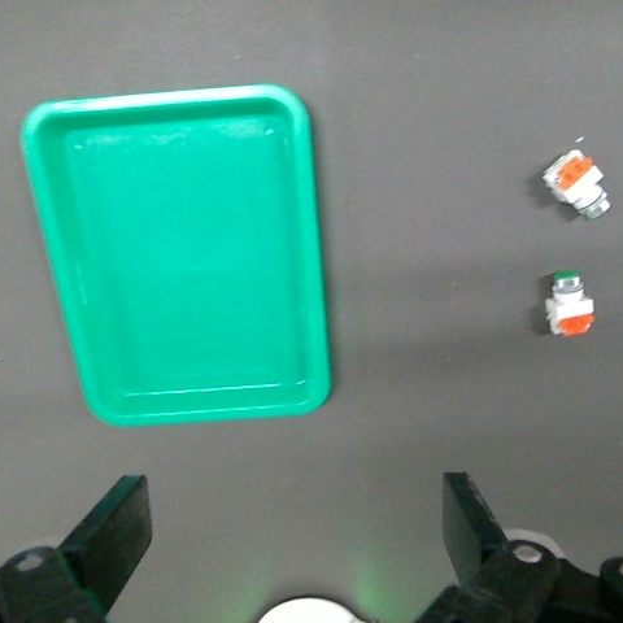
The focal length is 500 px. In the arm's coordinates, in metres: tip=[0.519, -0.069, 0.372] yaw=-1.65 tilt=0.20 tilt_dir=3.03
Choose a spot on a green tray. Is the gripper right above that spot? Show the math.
Green tray: at (177, 204)
Where the gripper would land: (321, 280)
Gap right in the picture ≈ -0.143 m
Gap up in the picture ≈ 0.076 m
Picture right, in the arm's axes = (cos(yaw), sin(yaw)) = (cos(-1.65), sin(-1.65)) = (-0.079, -0.997)
Picture up, in the arm's axes = (-sin(yaw), cos(yaw)) = (0.997, -0.079)
Move = gap right * picture right + gap up * picture up = -0.143 * (-0.079, -0.997) + 0.076 * (0.997, -0.079) = (0.087, 0.137) m
New position = tip + move = (0.519, -0.069) + (0.087, 0.137) = (0.606, 0.068) m
Length of the move = sqrt(0.087^2 + 0.137^2) = 0.162 m
Lined up (within 0.02 m)? 0.162 >= 0.02, so no
